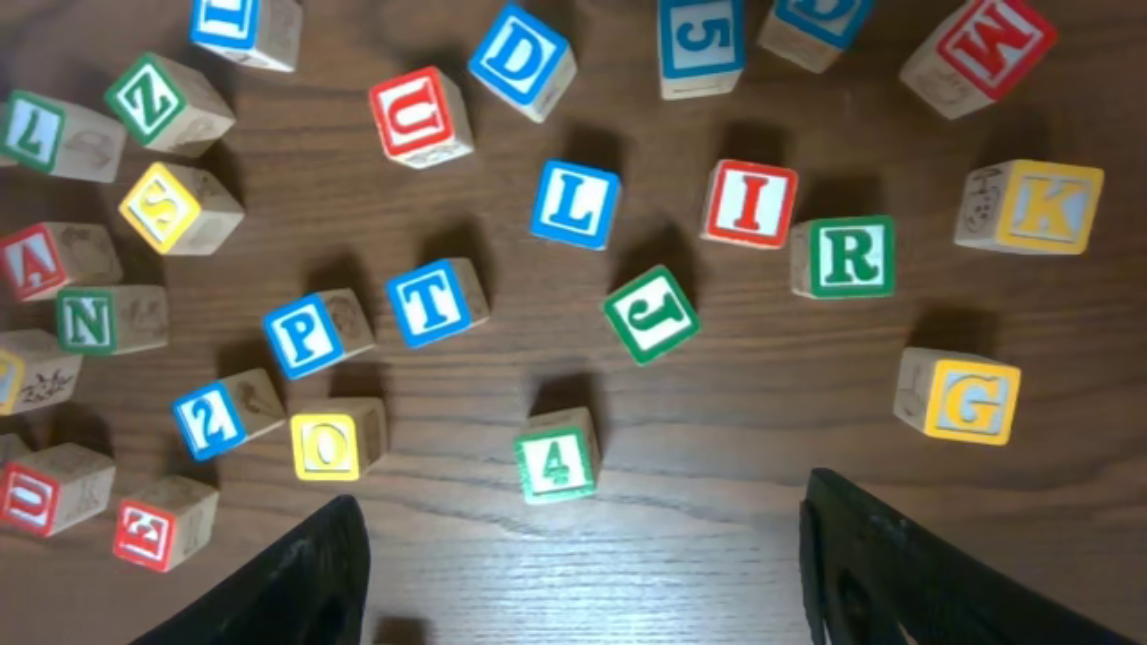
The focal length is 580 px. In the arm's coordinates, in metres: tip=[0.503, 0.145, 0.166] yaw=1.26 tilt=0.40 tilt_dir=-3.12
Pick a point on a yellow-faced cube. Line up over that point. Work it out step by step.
Yellow-faced cube: at (341, 423)
Where the gripper would land: (620, 378)
Error right in the image ≈ -0.119 m
Error up in the image ≈ -0.018 m
Image right, in the arm's axes = (cos(yaw), sin(yaw)) = (cos(1.26), sin(1.26)) = (0.306, 0.952)
Image up, in the arm's axes = (-sin(yaw), cos(yaw)) = (-0.952, 0.306)
Move = error right × image right + error up × image up = -0.119 × (0.306, 0.952) + (-0.018) × (-0.952, 0.306) = (-0.019, -0.119) m
New position = tip + move = (0.503, 0.145) + (-0.019, -0.119) = (0.484, 0.026) m
Length of the move = √((-0.019)² + (-0.119)²) = 0.121 m
Already lined up (within 0.02 m)? 0.121 ≥ 0.02, so no
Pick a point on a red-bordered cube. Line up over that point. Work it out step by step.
Red-bordered cube: at (750, 187)
Where the gripper would land: (620, 378)
Error right in the image ≈ 0.049 m
Error up in the image ≈ 0.079 m
Image right, in the arm's axes = (cos(yaw), sin(yaw)) = (cos(1.26), sin(1.26)) = (0.306, 0.952)
Image up, in the arm's axes = (-sin(yaw), cos(yaw)) = (-0.952, 0.306)
Move = error right × image right + error up × image up = 0.049 × (0.306, 0.952) + 0.079 × (-0.952, 0.306) = (-0.060, 0.071) m
New position = tip + move = (0.503, 0.145) + (-0.060, 0.071) = (0.443, 0.216) m
Length of the move = √((-0.060)² + 0.071²) = 0.093 m
Already lined up (within 0.02 m)? 0.093 ≥ 0.02, so no
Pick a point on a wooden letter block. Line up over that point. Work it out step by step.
Wooden letter block: at (957, 387)
Where the gripper would land: (620, 378)
Error right in the image ≈ 0.127 m
Error up in the image ≈ 0.004 m
Image right, in the arm's axes = (cos(yaw), sin(yaw)) = (cos(1.26), sin(1.26)) = (0.306, 0.952)
Image up, in the arm's axes = (-sin(yaw), cos(yaw)) = (-0.952, 0.306)
Move = error right × image right + error up × image up = 0.127 × (0.306, 0.952) + 0.004 × (-0.952, 0.306) = (0.035, 0.122) m
New position = tip + move = (0.503, 0.145) + (0.035, 0.122) = (0.538, 0.267) m
Length of the move = √(0.035² + 0.122²) = 0.127 m
Already lined up (within 0.02 m)? 0.127 ≥ 0.02, so no
